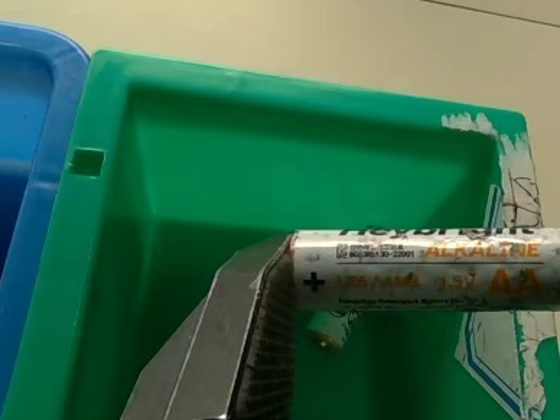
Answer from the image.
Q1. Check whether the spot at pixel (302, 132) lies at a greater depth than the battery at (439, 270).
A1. Yes.

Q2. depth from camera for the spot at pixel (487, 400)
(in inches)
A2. 5.7 in.

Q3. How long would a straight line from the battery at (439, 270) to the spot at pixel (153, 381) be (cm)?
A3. 4.9 cm.

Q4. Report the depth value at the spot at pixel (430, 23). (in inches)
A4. 11.4 in.

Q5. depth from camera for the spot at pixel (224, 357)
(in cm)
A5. 6.5 cm.

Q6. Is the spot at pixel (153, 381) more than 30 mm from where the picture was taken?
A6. Yes.

